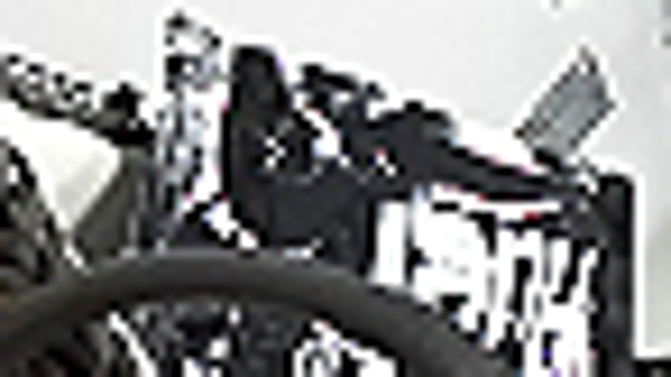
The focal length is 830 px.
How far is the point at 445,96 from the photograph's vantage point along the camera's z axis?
1.425 meters

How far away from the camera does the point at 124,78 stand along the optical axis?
2.856 ft

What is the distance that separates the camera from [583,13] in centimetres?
160.3

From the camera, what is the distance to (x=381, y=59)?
1200 mm

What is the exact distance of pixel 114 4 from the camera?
0.798 metres

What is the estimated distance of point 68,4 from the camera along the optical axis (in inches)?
30.00

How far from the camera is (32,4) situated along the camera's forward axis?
2.406ft

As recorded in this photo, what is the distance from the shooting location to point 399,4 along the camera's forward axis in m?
1.144

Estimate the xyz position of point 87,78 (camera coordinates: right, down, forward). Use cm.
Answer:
(-24.8, -11.1, 83.5)

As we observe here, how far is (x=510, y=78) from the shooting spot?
1.564 metres
